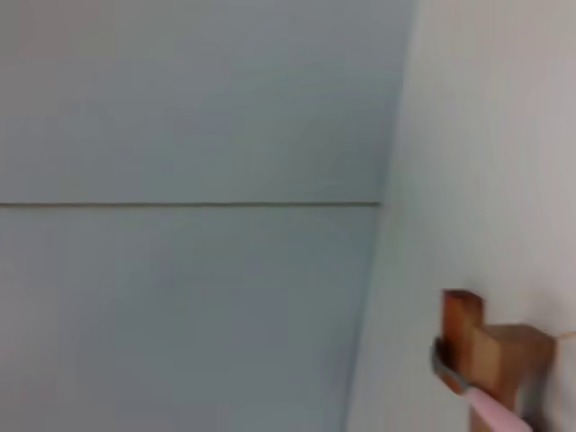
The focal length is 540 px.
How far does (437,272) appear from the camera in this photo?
0.425 m

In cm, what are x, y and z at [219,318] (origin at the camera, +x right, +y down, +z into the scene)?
(-8.6, 11.6, 62.9)

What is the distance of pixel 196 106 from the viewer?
526mm

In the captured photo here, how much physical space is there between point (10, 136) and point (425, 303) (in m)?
0.414

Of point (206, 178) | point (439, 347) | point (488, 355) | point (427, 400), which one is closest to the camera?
point (488, 355)

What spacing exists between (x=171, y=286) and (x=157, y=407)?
0.572ft

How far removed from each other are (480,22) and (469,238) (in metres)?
0.145

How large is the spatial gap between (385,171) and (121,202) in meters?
0.277

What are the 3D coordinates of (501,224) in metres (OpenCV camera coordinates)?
(0.123, 0.004, 0.326)

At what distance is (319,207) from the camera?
584 mm

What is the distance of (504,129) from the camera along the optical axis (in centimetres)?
32.8

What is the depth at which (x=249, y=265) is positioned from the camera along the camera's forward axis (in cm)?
60.5

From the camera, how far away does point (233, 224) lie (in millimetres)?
582

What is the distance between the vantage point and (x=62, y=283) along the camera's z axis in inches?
23.38

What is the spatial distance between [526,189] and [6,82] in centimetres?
45.5

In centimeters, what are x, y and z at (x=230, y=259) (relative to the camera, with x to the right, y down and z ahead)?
(-7.0, 4.7, 59.9)

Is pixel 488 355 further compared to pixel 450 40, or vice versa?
pixel 450 40

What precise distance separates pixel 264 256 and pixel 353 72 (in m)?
0.218

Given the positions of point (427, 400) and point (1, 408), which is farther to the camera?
point (1, 408)

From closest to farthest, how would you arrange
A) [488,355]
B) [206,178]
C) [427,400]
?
[488,355] → [427,400] → [206,178]

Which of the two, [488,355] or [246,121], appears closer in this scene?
[488,355]

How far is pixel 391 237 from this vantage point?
0.557 metres

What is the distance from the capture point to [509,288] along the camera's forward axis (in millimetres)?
314
